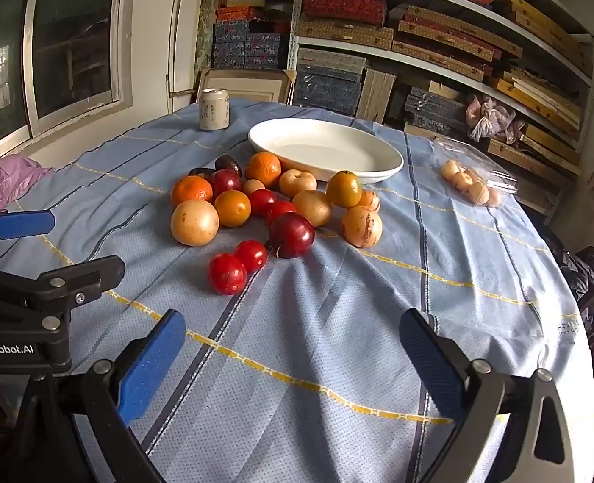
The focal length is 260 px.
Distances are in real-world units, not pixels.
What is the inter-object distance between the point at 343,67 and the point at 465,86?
2.422 feet

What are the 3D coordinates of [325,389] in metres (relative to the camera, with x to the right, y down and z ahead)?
(0.019, 0.095, 0.148)

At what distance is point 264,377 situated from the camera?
0.506 ft

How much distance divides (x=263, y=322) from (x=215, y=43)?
6.376ft

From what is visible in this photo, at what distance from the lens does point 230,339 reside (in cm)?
17.3

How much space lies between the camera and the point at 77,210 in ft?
0.840

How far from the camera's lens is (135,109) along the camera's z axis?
114.0 centimetres

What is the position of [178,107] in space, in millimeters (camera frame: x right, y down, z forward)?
(-789, -892, 1441)

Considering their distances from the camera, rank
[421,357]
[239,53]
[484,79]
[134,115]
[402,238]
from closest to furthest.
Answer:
[421,357]
[402,238]
[484,79]
[134,115]
[239,53]

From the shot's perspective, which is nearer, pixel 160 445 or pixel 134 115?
pixel 160 445

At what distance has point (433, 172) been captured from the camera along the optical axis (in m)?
0.474

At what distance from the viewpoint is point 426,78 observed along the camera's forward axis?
1.140 metres

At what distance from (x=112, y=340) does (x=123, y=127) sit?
4.744 ft

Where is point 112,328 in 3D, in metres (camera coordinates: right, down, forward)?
(-0.143, 0.069, 0.157)

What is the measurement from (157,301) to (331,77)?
1.514 m

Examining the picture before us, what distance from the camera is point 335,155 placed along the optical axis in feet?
1.441

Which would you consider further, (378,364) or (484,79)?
(484,79)

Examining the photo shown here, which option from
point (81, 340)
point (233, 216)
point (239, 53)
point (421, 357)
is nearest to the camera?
point (421, 357)

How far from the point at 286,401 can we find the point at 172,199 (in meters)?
0.224

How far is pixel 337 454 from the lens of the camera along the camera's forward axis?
11.4cm

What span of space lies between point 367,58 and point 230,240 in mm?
1492

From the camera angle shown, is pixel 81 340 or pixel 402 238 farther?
pixel 402 238

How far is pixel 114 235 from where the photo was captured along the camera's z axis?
230 millimetres
